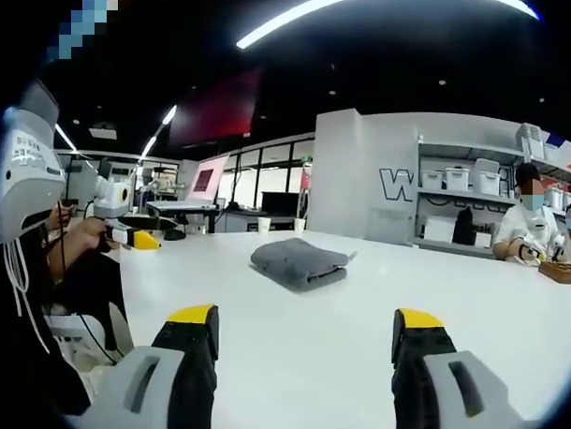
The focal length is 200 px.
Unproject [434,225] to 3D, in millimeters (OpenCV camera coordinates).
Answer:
(1692, 111, 1784)

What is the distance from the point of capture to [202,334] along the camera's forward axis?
7.3 cm

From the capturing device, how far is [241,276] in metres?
0.412

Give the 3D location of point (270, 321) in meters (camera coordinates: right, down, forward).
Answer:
(-0.022, 0.147, 0.244)

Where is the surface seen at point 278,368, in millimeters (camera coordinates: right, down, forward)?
(-10, 151, 151)

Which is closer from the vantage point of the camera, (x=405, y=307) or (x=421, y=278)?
(x=405, y=307)

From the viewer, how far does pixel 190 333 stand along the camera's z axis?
0.237 feet

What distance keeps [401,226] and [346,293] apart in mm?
1820

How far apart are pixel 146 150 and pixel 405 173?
662.6cm

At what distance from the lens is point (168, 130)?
4.062 m

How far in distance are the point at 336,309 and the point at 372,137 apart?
3.075 meters

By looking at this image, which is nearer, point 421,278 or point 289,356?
point 289,356

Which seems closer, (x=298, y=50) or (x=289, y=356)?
(x=289, y=356)

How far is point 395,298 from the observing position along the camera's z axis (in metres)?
0.318

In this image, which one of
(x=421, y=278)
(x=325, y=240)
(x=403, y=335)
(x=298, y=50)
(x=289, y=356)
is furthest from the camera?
(x=298, y=50)

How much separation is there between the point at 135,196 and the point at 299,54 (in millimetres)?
5593

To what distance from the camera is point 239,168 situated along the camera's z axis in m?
5.442

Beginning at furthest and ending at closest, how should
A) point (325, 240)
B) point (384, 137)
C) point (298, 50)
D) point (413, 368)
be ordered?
point (384, 137) > point (298, 50) > point (325, 240) > point (413, 368)

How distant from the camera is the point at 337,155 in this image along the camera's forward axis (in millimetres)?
2877

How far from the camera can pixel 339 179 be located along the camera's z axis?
2.842 meters

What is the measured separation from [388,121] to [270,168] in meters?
2.985

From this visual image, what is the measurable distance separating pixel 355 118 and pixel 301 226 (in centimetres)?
236.5

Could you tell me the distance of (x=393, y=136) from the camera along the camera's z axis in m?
2.507
